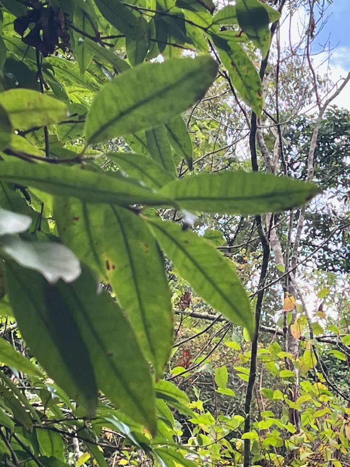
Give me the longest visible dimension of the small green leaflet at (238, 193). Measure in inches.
At full length, the small green leaflet at (238, 193) measures close to 3.9 in.
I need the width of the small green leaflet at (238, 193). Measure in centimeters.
Edge to edge, the small green leaflet at (238, 193) spans 2.5 cm.
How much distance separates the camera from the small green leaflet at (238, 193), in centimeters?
Along the camera's viewing axis, the small green leaflet at (238, 193) is 43.6 cm out.
